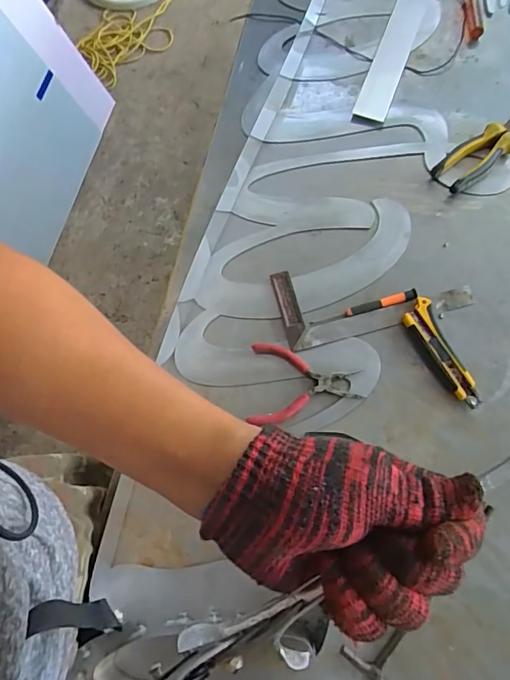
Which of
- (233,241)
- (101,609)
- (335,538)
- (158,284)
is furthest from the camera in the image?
(158,284)

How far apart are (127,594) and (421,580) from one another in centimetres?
43.8

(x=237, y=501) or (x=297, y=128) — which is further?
(x=297, y=128)

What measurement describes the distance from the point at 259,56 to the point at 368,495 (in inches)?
31.59

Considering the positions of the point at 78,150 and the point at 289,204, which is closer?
the point at 289,204

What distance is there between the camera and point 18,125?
1.436 meters

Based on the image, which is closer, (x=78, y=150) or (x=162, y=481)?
(x=162, y=481)

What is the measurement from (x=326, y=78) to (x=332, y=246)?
31.6 cm

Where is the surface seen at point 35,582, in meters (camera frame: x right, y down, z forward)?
(-0.183, 0.202, 0.422)

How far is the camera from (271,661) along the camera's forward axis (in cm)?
54.6

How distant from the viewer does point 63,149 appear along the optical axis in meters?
1.550

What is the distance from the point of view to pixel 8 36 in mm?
1291

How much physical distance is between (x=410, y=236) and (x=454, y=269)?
3.02 inches

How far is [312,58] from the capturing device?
2.605ft

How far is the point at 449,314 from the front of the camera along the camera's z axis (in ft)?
2.092

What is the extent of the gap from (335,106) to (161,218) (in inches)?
37.26

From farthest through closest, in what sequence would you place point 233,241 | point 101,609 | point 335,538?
point 233,241
point 101,609
point 335,538

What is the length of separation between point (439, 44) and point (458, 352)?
538 millimetres

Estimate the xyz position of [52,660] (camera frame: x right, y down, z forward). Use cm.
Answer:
(-17.0, 27.1, 43.0)

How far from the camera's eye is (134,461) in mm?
282

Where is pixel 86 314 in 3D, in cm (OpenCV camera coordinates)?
(-10.7, -1.7, 31.3)

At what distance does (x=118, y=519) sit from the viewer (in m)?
0.600

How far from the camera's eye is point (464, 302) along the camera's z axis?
64.1cm
